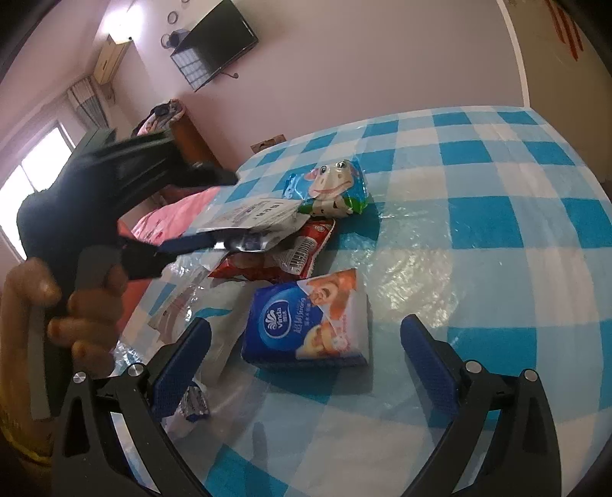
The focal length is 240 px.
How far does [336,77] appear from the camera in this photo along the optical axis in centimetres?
106.9

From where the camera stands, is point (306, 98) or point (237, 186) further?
point (306, 98)

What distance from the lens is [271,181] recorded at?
1.149ft

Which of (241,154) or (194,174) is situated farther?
(241,154)

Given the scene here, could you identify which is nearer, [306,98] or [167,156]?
[167,156]

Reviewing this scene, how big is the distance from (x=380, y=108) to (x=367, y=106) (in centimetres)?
7.7

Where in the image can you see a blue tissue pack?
[306, 329]

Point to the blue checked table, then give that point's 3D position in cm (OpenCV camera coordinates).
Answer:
(497, 199), at (15.4, -4.4, 14.2)

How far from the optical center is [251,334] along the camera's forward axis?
13.6 cm

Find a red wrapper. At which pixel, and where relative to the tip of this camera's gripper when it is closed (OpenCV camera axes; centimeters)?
[275, 260], offset (-2.5, -3.1, 4.9)

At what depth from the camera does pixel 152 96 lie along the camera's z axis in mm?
1552

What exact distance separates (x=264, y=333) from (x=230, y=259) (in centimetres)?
8.8

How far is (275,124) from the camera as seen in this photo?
1501 millimetres

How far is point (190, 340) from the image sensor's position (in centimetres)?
9.1

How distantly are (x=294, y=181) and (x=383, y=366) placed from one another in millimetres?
197

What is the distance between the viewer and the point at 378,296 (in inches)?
5.66

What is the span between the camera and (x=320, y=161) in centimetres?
32.1

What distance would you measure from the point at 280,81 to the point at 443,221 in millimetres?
1517

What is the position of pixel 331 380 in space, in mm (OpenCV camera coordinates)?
(14, 73, 120)

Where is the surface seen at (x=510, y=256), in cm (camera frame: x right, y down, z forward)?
(13.2, 0.2, 11.1)
